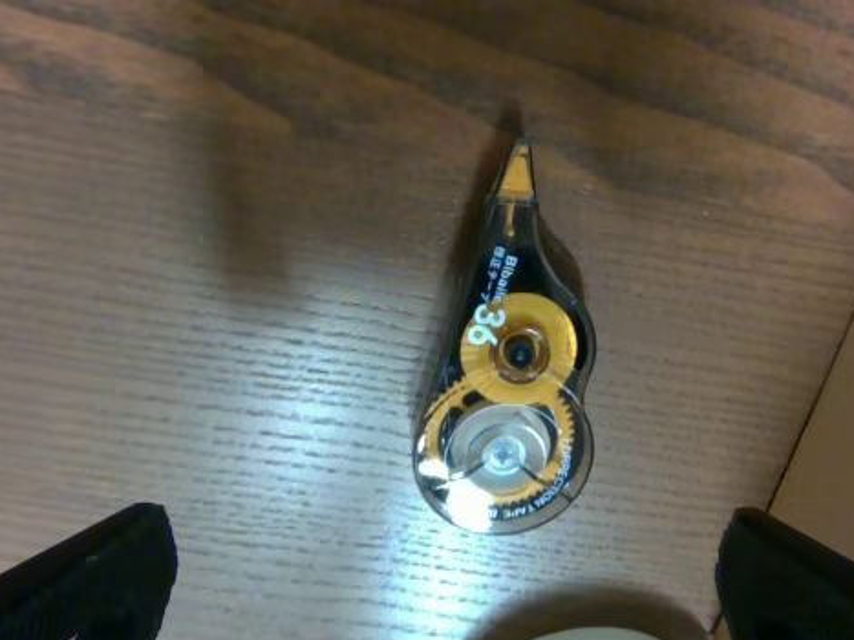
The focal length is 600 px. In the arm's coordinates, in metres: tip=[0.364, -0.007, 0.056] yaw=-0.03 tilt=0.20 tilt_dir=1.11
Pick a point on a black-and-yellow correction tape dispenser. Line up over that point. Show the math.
Black-and-yellow correction tape dispenser: at (503, 441)
Spot straight below the gripper: (418, 391)
Offset right in the picture ≈ 0.021 m
Offset up in the picture ≈ -0.010 m
Picture right, in the arm's axes = (cos(yaw), sin(yaw)) = (cos(-0.03), sin(-0.03)) = (1.000, -0.030)
Picture up, in the arm's axes = (-sin(yaw), cos(yaw)) = (0.030, 1.000)
Move = offset right × picture right + offset up × picture up = 0.021 × (1.000, -0.030) + (-0.010) × (0.030, 1.000) = (0.021, -0.011) m
New position = tip + move = (0.364, -0.007) + (0.021, -0.011) = (0.385, -0.018) m
Length of the move = √(0.021² + (-0.011)²) = 0.024 m
Lined up before the move (within 0.02 m)? 0.024 ≥ 0.02, so no
